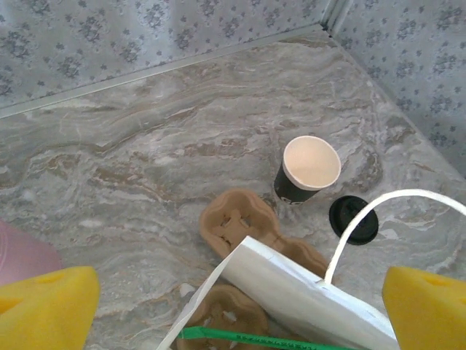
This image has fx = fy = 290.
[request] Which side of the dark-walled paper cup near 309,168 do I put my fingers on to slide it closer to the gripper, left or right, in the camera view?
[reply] Right
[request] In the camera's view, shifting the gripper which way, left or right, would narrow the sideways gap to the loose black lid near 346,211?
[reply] Right
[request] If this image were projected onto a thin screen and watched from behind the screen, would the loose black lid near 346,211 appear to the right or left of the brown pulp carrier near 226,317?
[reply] Left
